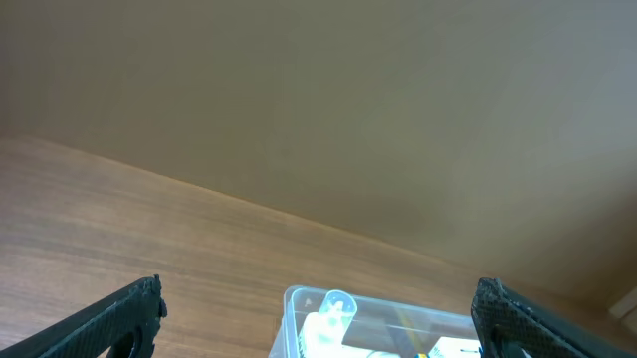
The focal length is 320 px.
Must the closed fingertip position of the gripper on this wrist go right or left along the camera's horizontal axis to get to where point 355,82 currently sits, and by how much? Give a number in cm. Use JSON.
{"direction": "right", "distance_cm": 6.5}

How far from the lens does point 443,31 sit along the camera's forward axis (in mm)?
538

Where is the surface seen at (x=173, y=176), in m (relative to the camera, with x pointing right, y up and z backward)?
(-0.280, 0.006, -0.621)

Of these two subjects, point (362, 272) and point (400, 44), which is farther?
point (362, 272)

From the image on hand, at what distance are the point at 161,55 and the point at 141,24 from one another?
0.05m

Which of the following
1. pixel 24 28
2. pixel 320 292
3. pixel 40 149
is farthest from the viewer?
pixel 40 149

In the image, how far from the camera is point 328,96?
57.4 cm

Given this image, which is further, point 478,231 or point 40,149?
point 478,231

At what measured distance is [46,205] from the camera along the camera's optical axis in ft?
1.44

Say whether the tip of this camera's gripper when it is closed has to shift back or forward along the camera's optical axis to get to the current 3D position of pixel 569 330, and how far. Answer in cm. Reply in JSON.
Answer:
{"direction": "back", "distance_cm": 3.2}

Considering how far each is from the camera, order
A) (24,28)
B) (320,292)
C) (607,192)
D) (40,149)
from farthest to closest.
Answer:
(607,192)
(40,149)
(24,28)
(320,292)

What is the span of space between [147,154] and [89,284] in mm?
295

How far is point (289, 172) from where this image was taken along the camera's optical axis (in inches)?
24.96

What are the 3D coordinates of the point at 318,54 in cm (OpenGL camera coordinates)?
(0.0, 21.1, -54.0)

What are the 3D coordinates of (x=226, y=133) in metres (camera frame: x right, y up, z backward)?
(-0.169, 0.084, -0.590)

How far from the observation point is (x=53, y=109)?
549 millimetres

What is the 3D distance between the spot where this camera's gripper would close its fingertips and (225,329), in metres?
0.33

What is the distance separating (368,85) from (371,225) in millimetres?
301

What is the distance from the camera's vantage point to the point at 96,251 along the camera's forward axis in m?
0.40

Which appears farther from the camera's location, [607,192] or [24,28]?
[607,192]

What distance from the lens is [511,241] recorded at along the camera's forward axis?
0.75 meters

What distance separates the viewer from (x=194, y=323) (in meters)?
0.37

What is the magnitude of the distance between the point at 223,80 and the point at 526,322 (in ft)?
1.83

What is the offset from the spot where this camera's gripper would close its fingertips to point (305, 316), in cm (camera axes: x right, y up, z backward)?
(-1.4, -10.9, -24.0)

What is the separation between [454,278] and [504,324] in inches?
27.58

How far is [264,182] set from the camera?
640 mm

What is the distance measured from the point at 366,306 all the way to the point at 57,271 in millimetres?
353
